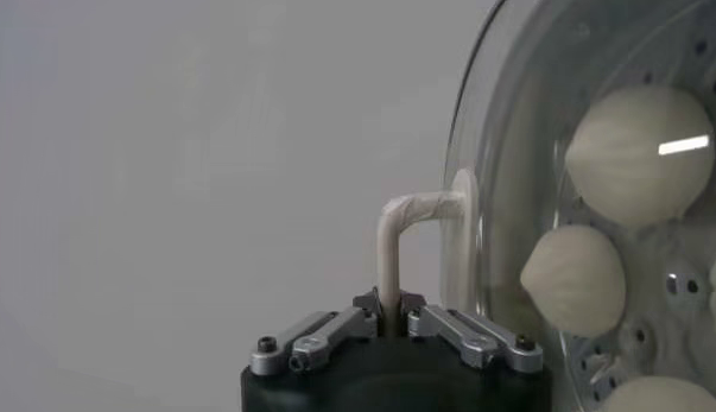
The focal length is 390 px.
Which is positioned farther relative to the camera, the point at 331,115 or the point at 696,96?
the point at 331,115

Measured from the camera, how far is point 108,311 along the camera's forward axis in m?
0.52

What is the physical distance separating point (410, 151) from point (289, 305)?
0.25 meters

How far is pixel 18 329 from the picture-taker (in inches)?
20.79

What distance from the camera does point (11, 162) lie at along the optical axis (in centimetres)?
52.9

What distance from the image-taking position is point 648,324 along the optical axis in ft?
0.74

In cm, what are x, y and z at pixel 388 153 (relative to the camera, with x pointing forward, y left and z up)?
(50.8, -4.0, 6.7)

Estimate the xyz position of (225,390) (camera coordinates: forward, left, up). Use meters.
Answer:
(0.516, 0.177, -0.245)

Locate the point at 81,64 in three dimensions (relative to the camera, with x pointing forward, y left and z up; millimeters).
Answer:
(532, 373, 190)

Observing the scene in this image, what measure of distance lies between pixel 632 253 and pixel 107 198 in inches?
22.83

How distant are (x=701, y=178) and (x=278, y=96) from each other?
44.5 cm

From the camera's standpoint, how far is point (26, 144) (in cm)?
52.8

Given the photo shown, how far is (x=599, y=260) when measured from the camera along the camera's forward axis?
247 millimetres

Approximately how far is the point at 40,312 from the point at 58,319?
26 millimetres

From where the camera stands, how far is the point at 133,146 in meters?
0.52

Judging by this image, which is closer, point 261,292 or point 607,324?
point 607,324

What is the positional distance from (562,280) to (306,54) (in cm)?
41.0

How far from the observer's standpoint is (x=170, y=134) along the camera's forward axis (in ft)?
1.71

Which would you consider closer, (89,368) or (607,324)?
(607,324)

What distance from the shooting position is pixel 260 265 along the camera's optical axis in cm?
51.5

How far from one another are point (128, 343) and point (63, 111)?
325 mm
